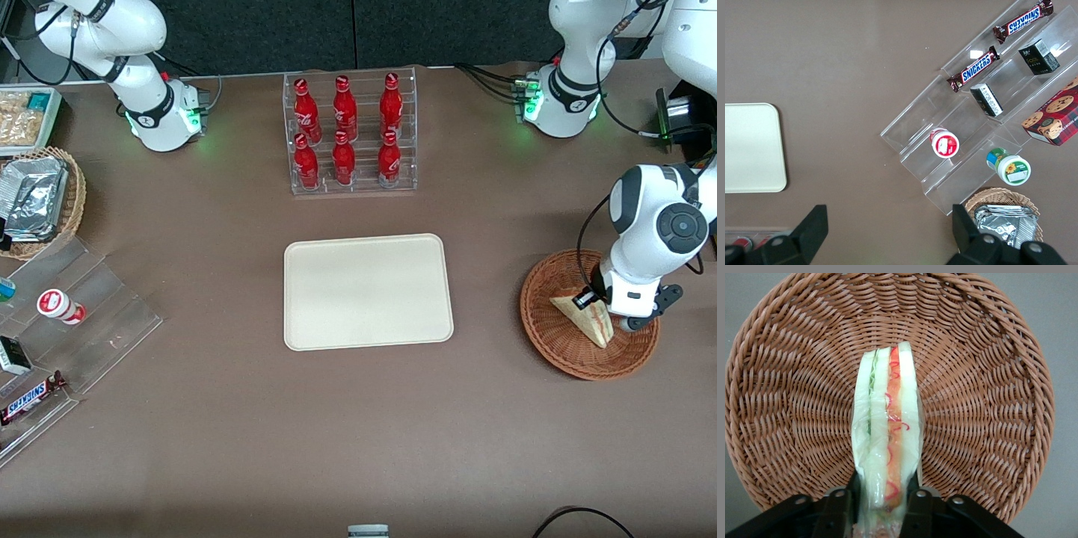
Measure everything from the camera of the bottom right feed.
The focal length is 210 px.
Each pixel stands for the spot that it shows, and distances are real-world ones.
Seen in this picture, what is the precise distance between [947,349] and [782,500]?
8.96 inches

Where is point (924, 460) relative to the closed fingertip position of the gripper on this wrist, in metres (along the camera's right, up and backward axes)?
(0.036, -0.005, -0.072)

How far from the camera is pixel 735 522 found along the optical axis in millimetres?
277

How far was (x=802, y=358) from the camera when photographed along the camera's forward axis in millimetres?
225

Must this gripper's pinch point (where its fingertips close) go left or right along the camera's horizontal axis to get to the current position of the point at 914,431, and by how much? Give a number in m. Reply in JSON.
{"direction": "right", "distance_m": 0.020}

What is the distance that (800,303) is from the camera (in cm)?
18.3

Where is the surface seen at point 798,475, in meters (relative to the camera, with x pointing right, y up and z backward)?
(-0.115, -0.074, -0.235)

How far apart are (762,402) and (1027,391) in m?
0.248

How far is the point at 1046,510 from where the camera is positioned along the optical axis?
25.6cm

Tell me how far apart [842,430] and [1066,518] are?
0.284 m

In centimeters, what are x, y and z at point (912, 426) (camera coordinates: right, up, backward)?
(0.7, -1.3, -14.7)

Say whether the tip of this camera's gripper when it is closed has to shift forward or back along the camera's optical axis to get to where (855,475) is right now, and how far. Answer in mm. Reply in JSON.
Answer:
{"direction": "back", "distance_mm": 23}

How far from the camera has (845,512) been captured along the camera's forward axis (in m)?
0.099

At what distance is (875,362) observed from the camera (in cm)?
17.5

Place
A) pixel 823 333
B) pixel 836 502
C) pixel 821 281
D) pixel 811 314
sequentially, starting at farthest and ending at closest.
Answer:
pixel 823 333 → pixel 811 314 → pixel 821 281 → pixel 836 502

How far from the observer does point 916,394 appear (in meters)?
0.160

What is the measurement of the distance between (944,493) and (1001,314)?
0.190m

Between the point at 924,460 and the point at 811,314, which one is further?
the point at 924,460

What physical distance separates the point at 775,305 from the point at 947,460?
0.215 m

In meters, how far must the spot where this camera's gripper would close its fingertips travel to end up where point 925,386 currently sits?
0.101

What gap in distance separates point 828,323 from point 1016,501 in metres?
0.242

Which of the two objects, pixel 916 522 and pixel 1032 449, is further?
pixel 1032 449

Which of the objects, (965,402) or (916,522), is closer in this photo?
(916,522)

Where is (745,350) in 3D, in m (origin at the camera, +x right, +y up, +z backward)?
(-0.135, 0.049, -0.182)

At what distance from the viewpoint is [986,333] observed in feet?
0.606

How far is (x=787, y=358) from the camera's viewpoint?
21.4 cm

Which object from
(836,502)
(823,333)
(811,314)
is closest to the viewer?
(836,502)
